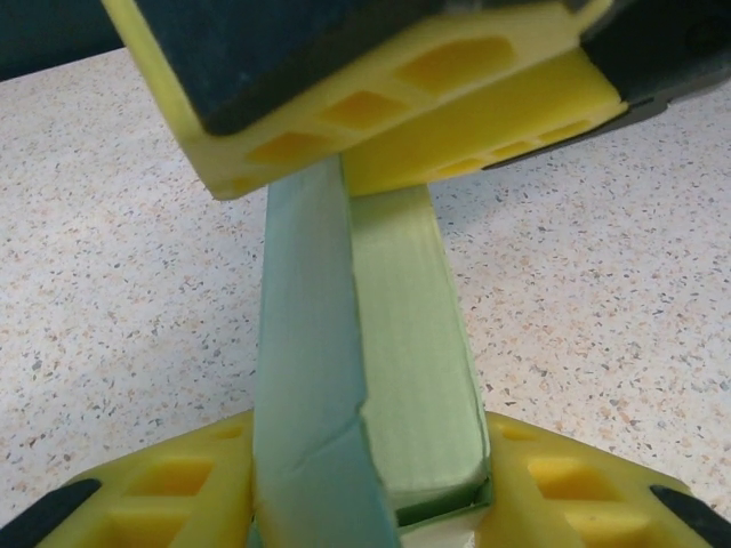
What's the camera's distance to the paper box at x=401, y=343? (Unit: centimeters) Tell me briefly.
Roughly 7.4 centimetres from the viewpoint.
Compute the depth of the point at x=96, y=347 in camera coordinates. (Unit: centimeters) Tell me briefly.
Looks like 21.1 centimetres.
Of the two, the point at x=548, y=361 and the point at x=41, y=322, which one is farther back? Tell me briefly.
The point at x=41, y=322 is deeper.
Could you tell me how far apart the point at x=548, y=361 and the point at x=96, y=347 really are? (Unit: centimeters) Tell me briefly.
~20.9 centimetres
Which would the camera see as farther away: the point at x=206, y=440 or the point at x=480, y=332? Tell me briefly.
The point at x=480, y=332 is farther.
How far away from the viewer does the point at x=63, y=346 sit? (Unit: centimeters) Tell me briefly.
Approximately 21.2 centimetres.
